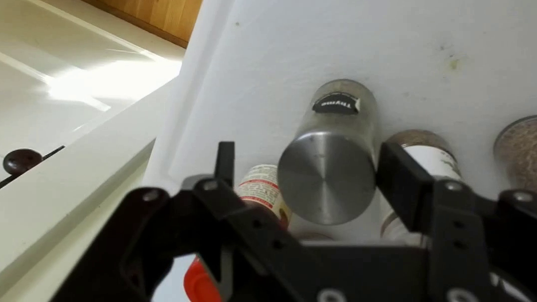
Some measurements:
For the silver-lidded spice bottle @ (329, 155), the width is 3.8 cm.
